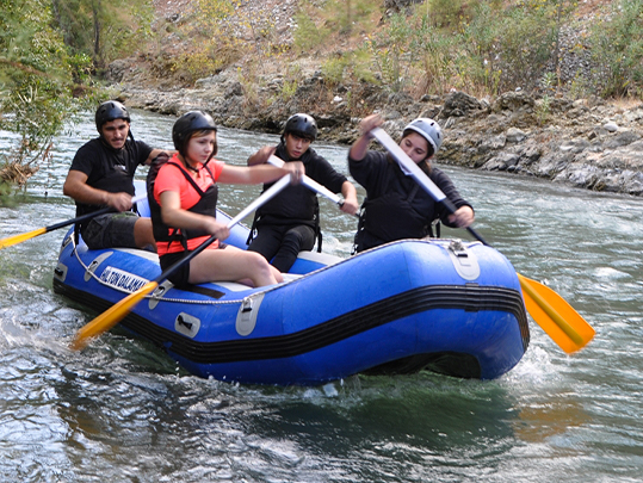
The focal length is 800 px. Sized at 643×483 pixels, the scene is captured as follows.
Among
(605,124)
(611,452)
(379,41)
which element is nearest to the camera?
(611,452)

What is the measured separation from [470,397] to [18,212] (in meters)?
5.29

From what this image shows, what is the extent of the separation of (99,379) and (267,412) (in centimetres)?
94

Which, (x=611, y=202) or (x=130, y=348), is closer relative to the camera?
(x=130, y=348)

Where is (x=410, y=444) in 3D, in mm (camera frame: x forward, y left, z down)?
(3582, -387, 883)

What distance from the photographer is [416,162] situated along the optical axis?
15.1 feet

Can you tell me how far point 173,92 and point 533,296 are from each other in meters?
17.3

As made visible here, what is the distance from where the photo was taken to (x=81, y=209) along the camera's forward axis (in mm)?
5583

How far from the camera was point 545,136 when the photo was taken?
38.8ft

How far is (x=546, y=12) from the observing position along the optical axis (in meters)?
13.2

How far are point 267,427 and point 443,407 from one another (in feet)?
2.94

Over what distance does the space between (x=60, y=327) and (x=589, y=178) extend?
7.64 metres

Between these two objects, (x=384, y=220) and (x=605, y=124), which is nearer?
(x=384, y=220)

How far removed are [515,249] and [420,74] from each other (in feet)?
26.1

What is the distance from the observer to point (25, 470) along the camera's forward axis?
310 cm

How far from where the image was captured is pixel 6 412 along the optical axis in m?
3.59

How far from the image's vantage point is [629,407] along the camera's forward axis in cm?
409

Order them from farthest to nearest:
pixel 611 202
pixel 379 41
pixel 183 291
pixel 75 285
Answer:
pixel 379 41, pixel 611 202, pixel 75 285, pixel 183 291

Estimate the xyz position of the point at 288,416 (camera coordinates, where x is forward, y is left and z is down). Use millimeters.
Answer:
(3779, 158, 814)

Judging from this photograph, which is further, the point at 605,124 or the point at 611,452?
the point at 605,124

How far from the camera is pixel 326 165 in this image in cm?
528

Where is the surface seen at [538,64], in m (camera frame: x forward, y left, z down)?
(13.49, -3.61, -2.94)

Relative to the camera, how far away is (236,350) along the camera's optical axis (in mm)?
3977
